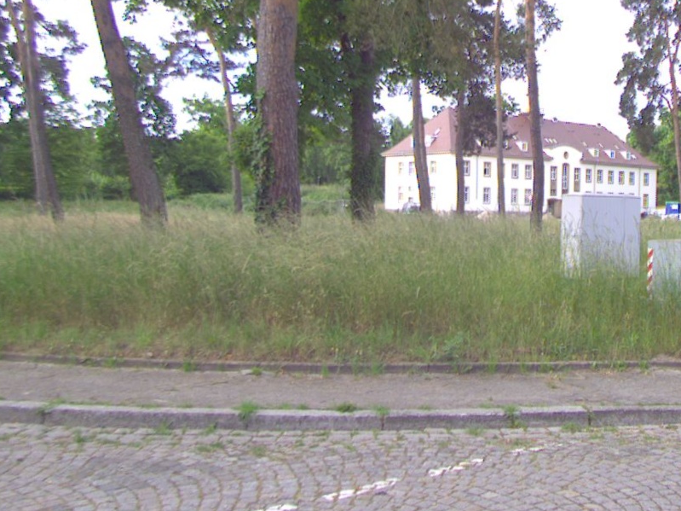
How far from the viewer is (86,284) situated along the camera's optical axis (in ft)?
29.1

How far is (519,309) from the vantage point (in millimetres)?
8205

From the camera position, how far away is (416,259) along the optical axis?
8785 mm

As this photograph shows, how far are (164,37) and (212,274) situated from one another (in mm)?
51100

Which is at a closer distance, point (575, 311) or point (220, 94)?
point (575, 311)

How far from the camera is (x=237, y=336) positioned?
805cm

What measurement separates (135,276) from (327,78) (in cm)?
1103

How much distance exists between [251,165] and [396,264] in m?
4.66

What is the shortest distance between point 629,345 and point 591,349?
0.38 m

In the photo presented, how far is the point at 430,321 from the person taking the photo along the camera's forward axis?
8.22 meters

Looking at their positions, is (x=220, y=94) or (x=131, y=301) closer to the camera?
(x=131, y=301)

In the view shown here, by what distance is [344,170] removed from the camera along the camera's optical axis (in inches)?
827

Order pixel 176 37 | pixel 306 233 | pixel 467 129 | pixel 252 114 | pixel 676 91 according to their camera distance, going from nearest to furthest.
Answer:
pixel 306 233 → pixel 252 114 → pixel 176 37 → pixel 467 129 → pixel 676 91

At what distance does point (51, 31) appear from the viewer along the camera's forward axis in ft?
149

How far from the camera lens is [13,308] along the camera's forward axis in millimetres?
8900

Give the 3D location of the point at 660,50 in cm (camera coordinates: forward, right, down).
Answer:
(6881, 2742, -1682)

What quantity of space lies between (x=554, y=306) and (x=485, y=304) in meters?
0.93

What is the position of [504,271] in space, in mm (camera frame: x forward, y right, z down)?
(8880, 1752, 163)

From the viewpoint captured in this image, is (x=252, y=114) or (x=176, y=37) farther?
(x=176, y=37)

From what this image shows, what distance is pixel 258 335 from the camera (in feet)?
26.6

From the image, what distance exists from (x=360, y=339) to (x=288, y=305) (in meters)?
0.82

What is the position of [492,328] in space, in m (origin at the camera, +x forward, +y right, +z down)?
(7.99, 1.46, 0.67)

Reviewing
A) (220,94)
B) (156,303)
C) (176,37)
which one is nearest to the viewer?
(156,303)
